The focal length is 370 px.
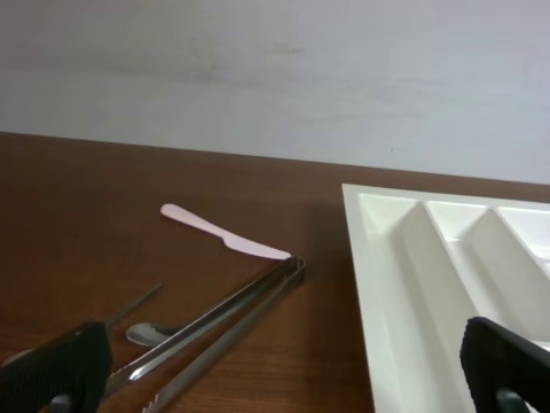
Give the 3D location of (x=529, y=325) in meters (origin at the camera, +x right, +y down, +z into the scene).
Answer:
(0.223, 0.104, 0.313)

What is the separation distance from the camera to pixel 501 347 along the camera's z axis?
0.254 feet

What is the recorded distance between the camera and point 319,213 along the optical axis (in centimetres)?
48.0

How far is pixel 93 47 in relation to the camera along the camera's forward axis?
581 mm

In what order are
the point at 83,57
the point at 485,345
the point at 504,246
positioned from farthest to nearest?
the point at 83,57
the point at 504,246
the point at 485,345

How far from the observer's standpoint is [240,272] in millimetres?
371

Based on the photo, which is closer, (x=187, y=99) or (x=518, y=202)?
(x=518, y=202)

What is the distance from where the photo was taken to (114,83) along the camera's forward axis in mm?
603

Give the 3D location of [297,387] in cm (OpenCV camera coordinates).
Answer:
(1.6, 12.9, 26.4)

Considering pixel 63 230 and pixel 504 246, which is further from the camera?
pixel 63 230

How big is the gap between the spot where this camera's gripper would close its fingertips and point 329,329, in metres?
0.232

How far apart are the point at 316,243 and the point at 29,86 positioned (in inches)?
21.54

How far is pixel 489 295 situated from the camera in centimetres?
36.1

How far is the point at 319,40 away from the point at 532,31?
0.301 meters

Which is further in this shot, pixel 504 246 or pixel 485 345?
pixel 504 246

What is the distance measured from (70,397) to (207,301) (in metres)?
0.255

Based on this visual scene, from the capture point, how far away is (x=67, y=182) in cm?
50.9

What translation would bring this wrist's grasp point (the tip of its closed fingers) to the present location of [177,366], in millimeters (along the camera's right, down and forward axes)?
(-74, 83, 179)

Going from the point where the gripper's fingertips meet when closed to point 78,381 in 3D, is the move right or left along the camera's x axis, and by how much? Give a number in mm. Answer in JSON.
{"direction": "left", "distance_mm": 46}

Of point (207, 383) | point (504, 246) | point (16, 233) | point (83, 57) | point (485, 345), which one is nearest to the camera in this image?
point (485, 345)

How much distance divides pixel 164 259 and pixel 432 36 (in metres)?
0.474

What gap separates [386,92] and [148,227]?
39.9cm

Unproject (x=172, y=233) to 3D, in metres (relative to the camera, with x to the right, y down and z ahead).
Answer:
(-0.114, 0.030, 0.422)

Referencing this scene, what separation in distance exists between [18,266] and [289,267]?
0.844 ft

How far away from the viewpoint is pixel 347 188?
1.458 ft

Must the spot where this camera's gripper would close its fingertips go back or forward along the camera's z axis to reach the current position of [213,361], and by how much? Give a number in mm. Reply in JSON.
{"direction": "forward", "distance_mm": 184}

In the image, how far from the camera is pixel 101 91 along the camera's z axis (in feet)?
2.004
